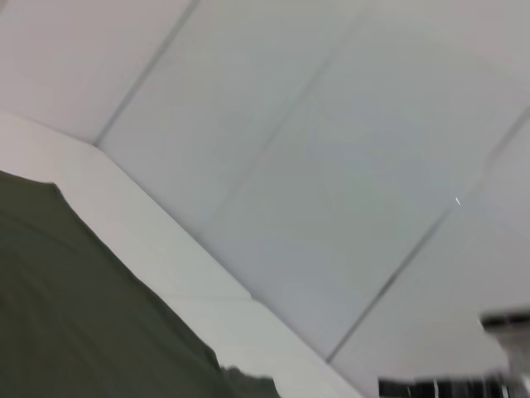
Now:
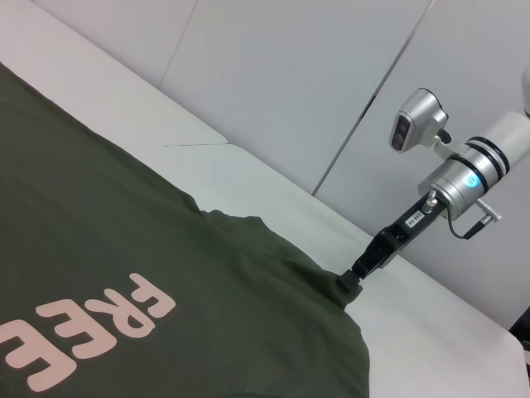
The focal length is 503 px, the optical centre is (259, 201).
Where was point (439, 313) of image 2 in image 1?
out of view
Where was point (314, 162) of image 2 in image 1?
[331, 330]
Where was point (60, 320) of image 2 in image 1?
out of view
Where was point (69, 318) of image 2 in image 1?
out of view
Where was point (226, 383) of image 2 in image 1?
out of view
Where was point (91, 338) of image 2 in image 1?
out of view
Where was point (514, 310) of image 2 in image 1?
out of view
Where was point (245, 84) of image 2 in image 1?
[275, 247]
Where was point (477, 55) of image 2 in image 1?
[490, 255]
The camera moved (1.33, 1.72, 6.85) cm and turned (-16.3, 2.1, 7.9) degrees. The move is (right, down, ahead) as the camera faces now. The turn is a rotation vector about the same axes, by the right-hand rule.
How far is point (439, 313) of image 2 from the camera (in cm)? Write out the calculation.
In image 1: out of view, so can't triangulate
Estimated depth ≈ 70.1 cm
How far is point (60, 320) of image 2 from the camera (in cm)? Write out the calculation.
In image 1: out of view, so can't triangulate
Estimated depth ≈ 33.6 cm
